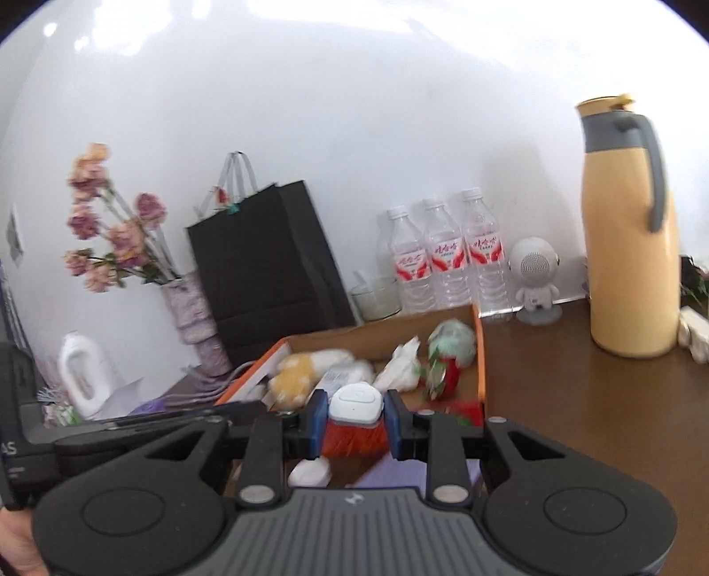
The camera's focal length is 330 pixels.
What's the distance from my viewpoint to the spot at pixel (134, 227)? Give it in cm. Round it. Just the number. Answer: 51
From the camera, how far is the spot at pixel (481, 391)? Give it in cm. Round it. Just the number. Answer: 26
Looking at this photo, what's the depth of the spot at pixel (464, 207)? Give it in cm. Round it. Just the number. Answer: 48
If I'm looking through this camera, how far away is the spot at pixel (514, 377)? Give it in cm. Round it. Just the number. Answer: 37
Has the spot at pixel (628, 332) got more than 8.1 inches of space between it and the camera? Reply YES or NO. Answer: YES
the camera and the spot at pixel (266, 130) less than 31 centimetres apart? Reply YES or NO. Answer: NO
